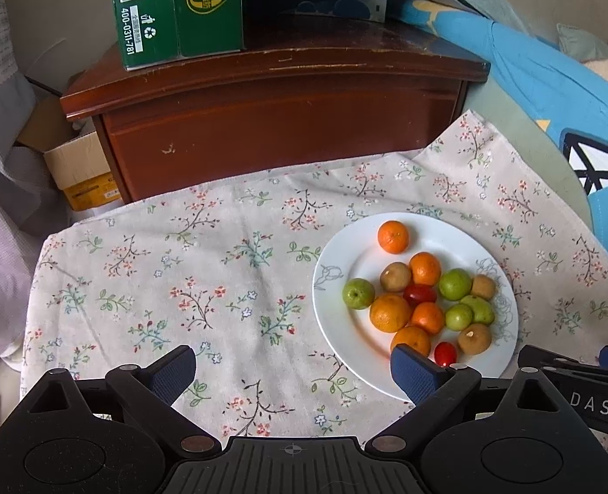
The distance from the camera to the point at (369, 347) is 10 inches.
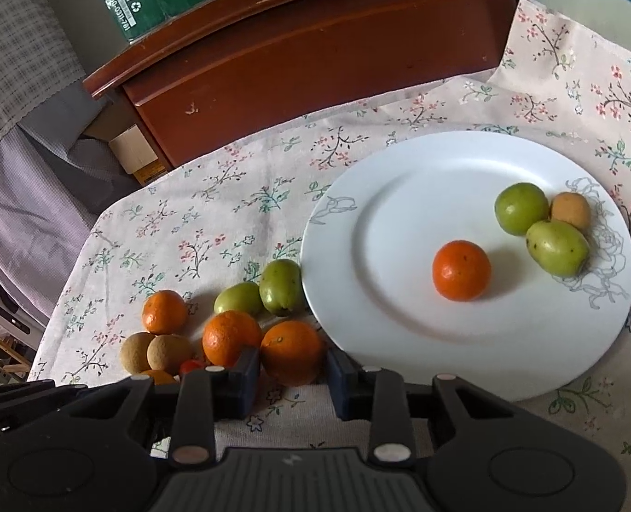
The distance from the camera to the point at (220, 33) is 10 inches.
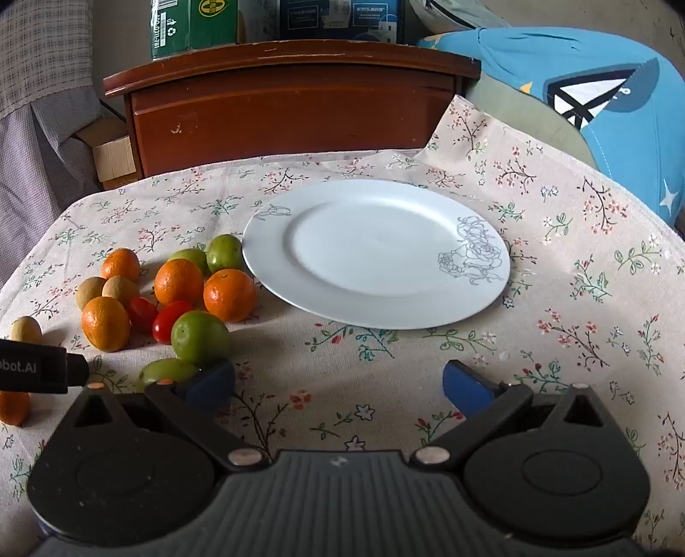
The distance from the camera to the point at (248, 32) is 12 inches.
